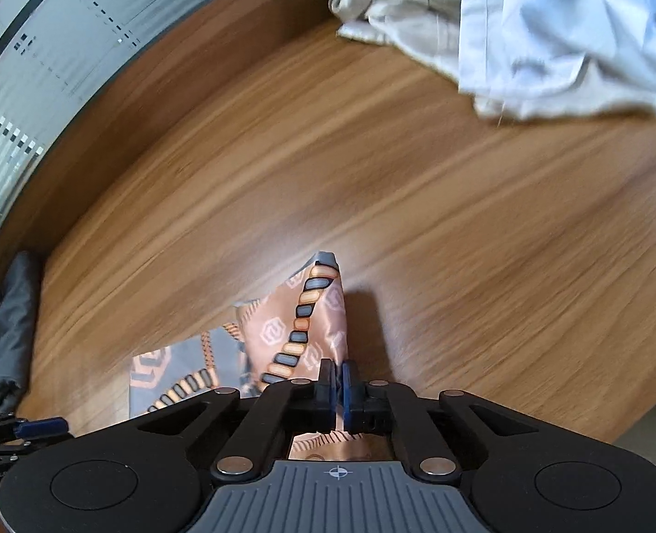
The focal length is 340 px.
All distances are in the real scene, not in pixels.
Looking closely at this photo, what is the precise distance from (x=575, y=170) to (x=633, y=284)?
0.088 m

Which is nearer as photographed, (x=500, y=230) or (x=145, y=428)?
(x=145, y=428)

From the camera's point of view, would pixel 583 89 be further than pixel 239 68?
No

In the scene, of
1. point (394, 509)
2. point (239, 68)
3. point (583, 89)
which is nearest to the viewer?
point (394, 509)

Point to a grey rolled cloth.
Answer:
(12, 326)

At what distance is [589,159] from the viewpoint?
181 millimetres

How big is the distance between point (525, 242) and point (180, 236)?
0.986ft

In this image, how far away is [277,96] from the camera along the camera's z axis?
374 millimetres

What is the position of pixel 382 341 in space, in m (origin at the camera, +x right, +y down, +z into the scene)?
(0.031, 0.042, 0.190)

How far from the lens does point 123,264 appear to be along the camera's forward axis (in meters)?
0.356

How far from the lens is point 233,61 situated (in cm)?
45.2

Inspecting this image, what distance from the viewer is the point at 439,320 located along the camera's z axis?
0.181 metres

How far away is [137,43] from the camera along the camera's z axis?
37.1 cm

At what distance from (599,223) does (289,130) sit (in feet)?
0.923

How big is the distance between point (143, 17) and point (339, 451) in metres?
0.561

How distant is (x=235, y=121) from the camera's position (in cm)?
38.7

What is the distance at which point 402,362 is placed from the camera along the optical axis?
0.587ft

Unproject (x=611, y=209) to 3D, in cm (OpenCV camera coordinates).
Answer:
(17.7, -3.9, 16.1)
